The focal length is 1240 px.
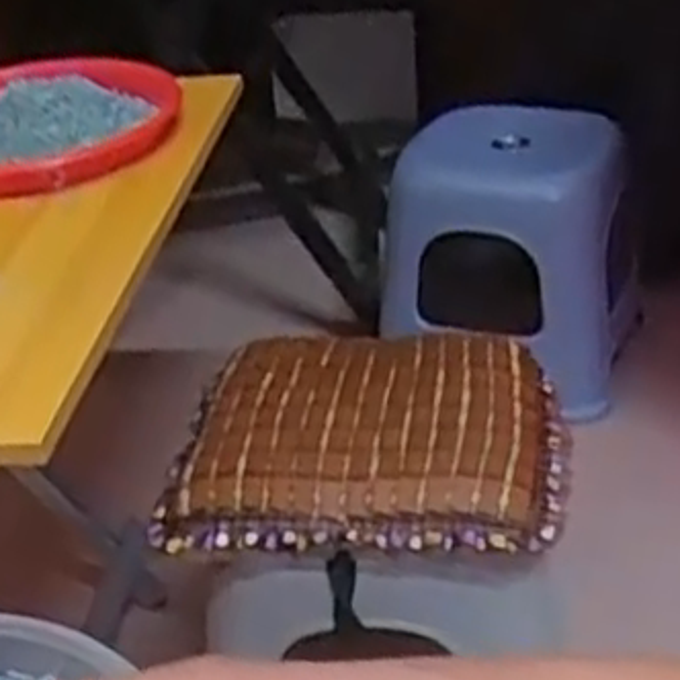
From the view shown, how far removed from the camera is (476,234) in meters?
1.50

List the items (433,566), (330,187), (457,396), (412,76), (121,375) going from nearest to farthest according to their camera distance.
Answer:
(433,566)
(457,396)
(121,375)
(330,187)
(412,76)

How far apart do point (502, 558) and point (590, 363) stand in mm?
825

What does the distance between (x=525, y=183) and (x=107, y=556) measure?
2.202 feet

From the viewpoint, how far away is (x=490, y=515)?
0.88m

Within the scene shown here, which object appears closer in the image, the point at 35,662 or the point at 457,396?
the point at 35,662

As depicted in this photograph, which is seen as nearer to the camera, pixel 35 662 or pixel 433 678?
pixel 433 678

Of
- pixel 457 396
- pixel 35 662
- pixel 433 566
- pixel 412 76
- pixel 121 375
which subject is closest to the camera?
pixel 35 662

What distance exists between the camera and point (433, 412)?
0.97 metres

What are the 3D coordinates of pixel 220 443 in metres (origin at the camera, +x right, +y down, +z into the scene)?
(-0.094, 0.081, 0.975)

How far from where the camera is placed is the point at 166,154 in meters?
1.05

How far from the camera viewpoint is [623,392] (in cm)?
171.7

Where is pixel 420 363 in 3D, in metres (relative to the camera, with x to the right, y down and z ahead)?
(0.067, 0.020, 1.030)

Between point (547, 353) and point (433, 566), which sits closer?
point (433, 566)

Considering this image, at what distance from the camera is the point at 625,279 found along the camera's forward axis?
1.76 m

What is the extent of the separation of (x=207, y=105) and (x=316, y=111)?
946 millimetres

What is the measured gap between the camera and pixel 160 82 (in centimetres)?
113.1

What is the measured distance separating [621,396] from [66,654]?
1.32 m

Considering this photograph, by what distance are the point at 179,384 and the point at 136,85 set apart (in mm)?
558

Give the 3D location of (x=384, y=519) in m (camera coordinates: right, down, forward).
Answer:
(0.032, 0.130, 0.894)

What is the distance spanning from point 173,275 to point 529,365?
100.5 cm

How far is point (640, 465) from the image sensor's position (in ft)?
4.49

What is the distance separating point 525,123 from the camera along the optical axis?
5.259ft
